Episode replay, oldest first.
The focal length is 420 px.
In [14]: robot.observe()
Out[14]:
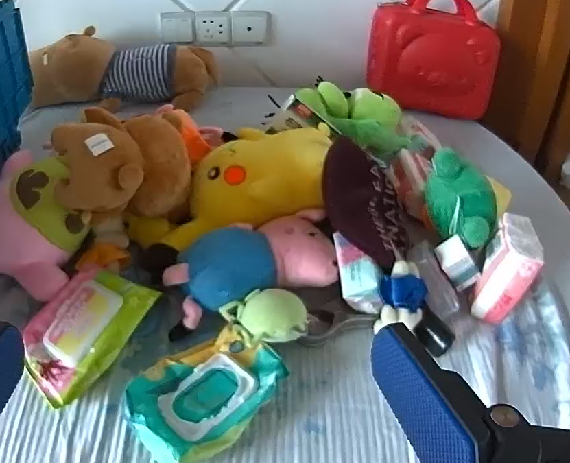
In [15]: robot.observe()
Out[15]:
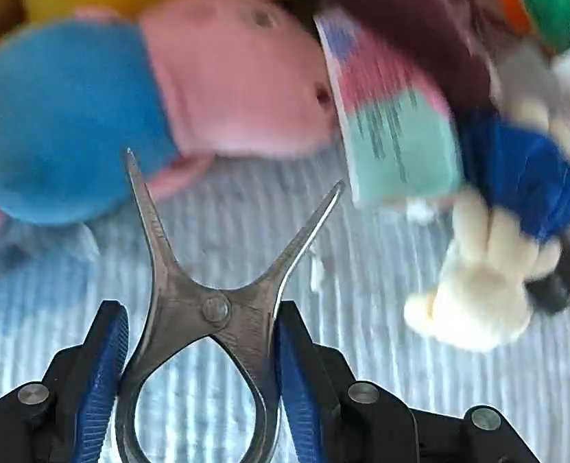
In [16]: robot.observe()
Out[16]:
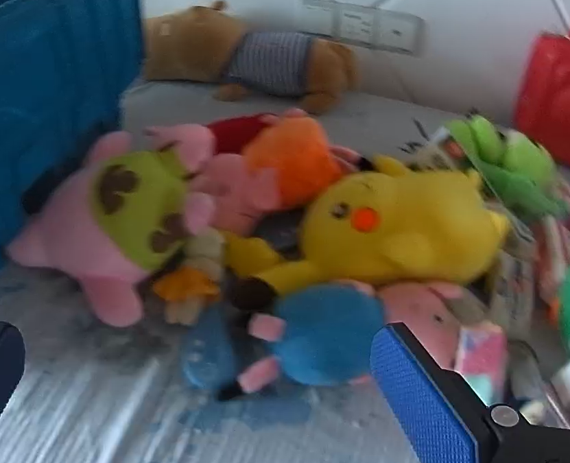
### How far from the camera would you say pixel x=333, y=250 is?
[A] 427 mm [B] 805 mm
A

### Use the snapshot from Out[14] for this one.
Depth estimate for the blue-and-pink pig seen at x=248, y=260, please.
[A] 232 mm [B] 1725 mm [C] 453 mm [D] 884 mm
C

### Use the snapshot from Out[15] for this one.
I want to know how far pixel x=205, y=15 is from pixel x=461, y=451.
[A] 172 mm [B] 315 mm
A

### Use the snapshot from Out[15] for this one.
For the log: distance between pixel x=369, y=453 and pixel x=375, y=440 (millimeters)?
3 mm.

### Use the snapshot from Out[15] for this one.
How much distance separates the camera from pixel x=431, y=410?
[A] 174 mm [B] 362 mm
A

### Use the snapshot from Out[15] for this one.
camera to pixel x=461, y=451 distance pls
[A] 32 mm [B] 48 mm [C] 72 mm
C

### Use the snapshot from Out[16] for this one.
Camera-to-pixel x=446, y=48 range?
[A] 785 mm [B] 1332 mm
A

